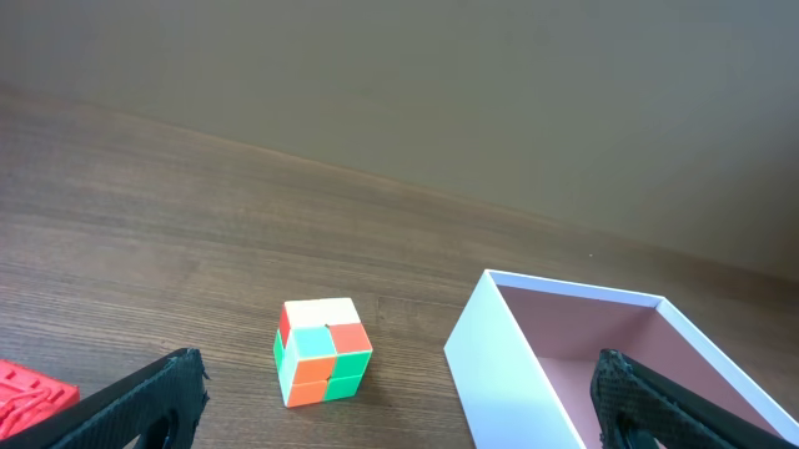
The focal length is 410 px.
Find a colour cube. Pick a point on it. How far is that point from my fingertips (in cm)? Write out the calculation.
Where the fingertips would meet: at (396, 368), depth ≈ 9.5 cm
Colour cube: at (322, 347), depth ≈ 25.2 cm
Ahead = object depth − fingertip depth = 25.2 − 9.5 = 15.7 cm
Right of the fingertips ≈ -4.7 cm
Down from the fingertips ≈ 4.2 cm
Distance = √(ahead² + right² + down²) = √(15.7² + (-4.7)² + 4.2²) = 16.9 cm
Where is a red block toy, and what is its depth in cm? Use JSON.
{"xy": [34, 397], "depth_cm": 16.2}
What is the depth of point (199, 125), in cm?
56.4
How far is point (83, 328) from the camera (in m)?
0.26
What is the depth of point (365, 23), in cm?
51.2
